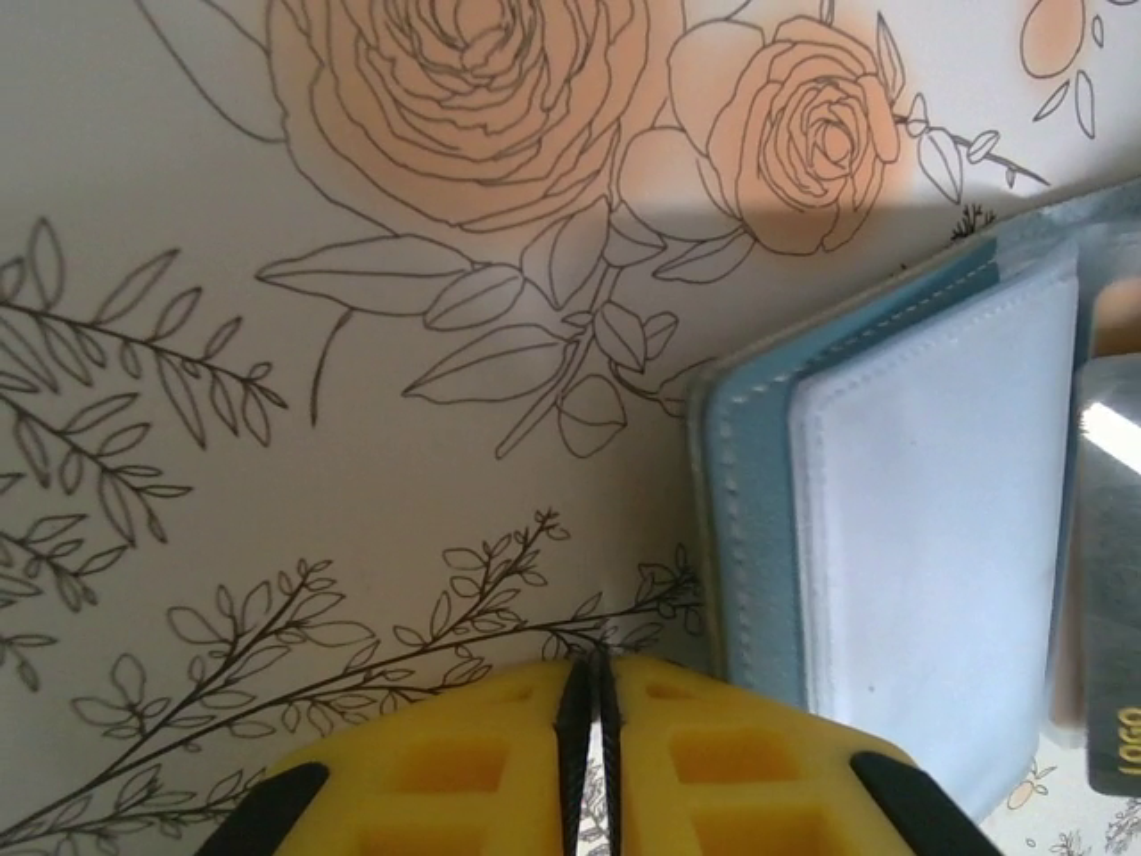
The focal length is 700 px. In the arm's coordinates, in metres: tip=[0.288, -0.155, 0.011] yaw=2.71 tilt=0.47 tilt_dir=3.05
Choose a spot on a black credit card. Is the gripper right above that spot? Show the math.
Black credit card: at (1111, 382)
Spot straight below the gripper: (589, 683)
Error right in the image ≈ 0.073 m
Error up in the image ≈ 0.037 m
Image right, in the arm's axes = (cos(yaw), sin(yaw)) = (cos(2.71), sin(2.71)) = (-0.908, 0.418)
Image up, in the arm's axes = (-sin(yaw), cos(yaw)) = (-0.418, -0.908)
Move = error right * image right + error up * image up = 0.073 * (-0.908, 0.418) + 0.037 * (-0.418, -0.908) = (-0.082, -0.003) m
Target = tip + move = (0.288, -0.155) + (-0.082, -0.003) = (0.206, -0.158) m
Length of the move = sqrt((-0.082)^2 + (-0.003)^2) = 0.082 m
Lined up (within 0.02 m)? 0.082 >= 0.02, so no
